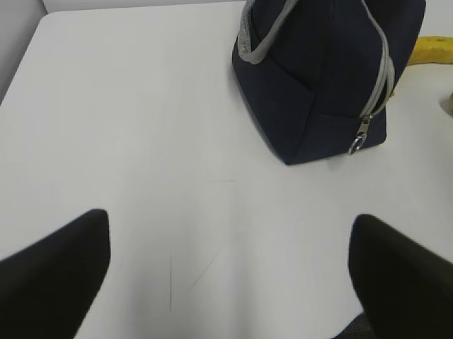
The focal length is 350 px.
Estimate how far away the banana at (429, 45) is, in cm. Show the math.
Real span ~ 4.1 cm
Edge pixels: (429, 36), (430, 62)
Span in pixels = sqrt((430 - 429)**2 + (62 - 36)**2) = 26 px
Distance from the camera = focal length * real span / span in pixels = 350 * 4.1 / 26 = 55.2 cm
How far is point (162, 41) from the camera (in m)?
0.624
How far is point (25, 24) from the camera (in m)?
0.645
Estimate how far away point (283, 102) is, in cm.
40.4
